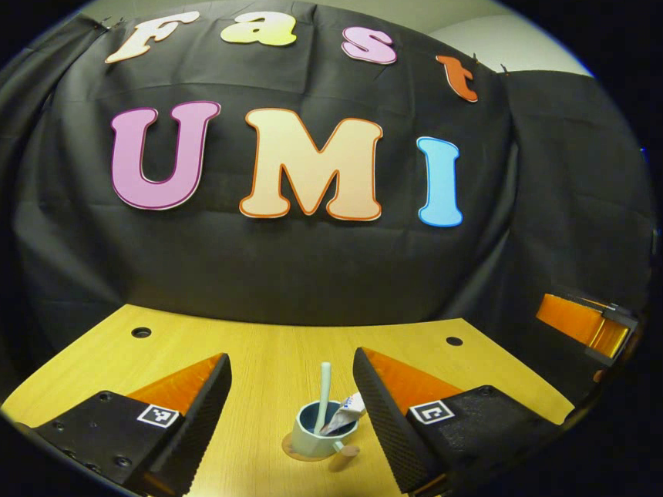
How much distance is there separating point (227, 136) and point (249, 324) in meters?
0.516

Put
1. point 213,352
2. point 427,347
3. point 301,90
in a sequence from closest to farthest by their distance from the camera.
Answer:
1. point 213,352
2. point 301,90
3. point 427,347

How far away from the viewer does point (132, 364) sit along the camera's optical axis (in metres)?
0.311

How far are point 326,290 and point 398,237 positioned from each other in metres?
0.243

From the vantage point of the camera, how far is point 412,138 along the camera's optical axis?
1.942 feet

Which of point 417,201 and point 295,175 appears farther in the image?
point 417,201

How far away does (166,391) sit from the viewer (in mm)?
72

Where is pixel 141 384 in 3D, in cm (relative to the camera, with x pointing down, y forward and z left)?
(28.1, 27.2, 31.9)

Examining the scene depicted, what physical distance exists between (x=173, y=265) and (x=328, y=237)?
38.3 centimetres

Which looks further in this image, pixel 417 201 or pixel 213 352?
pixel 417 201

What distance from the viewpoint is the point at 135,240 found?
0.455 meters

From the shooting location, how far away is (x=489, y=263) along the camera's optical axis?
2.484 ft

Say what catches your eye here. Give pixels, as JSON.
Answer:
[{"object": "coaster", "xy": [292, 455]}]

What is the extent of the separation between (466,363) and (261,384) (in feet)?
1.671

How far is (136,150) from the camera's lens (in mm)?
400

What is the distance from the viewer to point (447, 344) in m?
0.602

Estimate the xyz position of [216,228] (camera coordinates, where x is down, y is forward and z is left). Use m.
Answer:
(-0.052, 0.507, 0.256)

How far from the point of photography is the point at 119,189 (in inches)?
16.14
